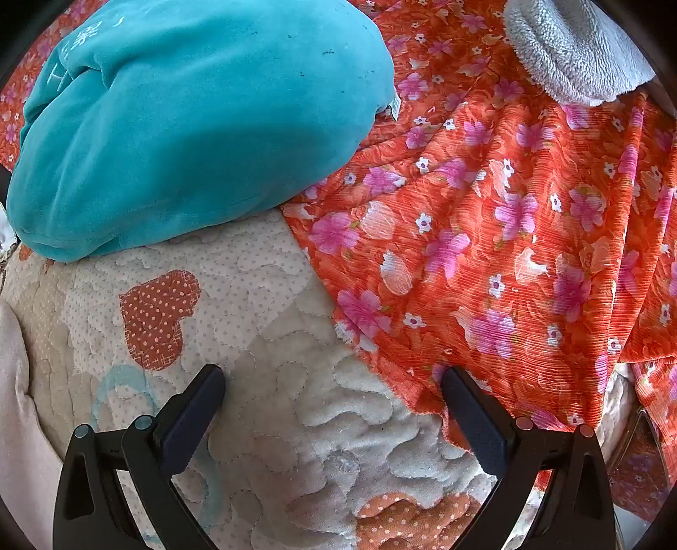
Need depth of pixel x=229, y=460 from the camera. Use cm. 9.4
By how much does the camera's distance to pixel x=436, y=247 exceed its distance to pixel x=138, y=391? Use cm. 4.8
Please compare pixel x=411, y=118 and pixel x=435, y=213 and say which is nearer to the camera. pixel x=435, y=213
